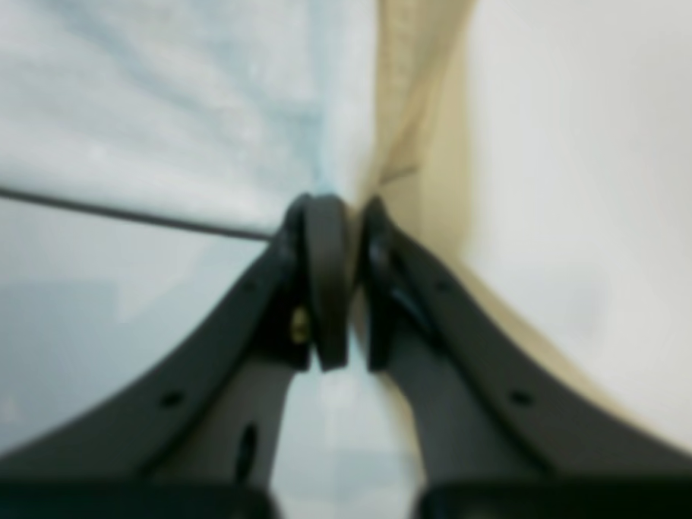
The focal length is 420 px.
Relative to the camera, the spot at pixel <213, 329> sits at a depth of 2.9 inches.
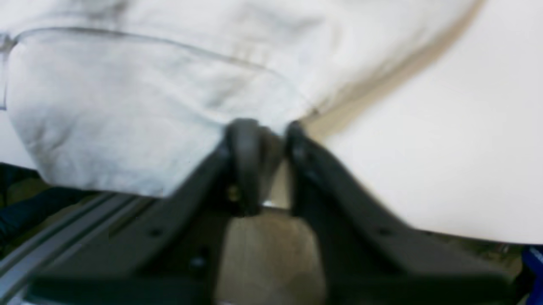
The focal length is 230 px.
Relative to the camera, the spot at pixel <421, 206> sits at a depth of 4.5 inches.
